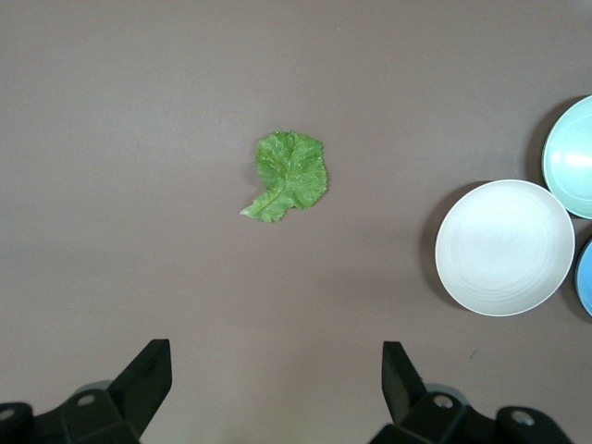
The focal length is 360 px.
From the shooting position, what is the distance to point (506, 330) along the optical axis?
623mm

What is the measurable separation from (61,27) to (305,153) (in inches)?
16.96

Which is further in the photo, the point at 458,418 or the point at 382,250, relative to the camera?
the point at 382,250

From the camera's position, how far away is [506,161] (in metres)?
0.583

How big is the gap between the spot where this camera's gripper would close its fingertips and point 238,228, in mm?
450

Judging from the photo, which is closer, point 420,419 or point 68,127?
point 420,419

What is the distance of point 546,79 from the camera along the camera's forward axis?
565 millimetres

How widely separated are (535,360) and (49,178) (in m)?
0.893

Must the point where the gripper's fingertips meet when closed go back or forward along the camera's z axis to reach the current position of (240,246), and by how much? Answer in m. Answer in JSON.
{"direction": "forward", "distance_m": 0.442}

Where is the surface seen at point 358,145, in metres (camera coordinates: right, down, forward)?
(0.096, -0.130, 0.582)

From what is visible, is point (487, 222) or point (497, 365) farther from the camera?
point (497, 365)

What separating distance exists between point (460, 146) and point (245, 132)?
0.349 m

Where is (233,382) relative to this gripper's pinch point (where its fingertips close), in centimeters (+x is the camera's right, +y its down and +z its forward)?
(-10.7, 21.8, 47.6)

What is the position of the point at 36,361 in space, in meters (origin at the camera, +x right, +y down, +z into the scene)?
(-0.469, 0.242, 0.636)

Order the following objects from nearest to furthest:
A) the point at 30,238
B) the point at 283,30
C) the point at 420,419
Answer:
the point at 420,419 → the point at 283,30 → the point at 30,238

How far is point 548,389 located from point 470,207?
37.0 cm

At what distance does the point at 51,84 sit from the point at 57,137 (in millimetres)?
83

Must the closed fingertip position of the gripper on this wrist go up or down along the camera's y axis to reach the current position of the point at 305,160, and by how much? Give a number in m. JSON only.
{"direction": "up", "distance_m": 0.167}

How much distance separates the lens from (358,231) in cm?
60.1

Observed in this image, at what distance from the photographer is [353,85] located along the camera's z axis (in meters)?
0.569

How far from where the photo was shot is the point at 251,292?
0.617 metres

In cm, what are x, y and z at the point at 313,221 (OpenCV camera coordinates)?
(2.4, -0.7, 59.9)

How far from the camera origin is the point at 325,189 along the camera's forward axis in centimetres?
58.3

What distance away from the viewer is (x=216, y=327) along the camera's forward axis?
2.053 feet

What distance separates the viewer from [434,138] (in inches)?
22.80

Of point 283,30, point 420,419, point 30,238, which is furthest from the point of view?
point 30,238

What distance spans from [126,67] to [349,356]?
609mm
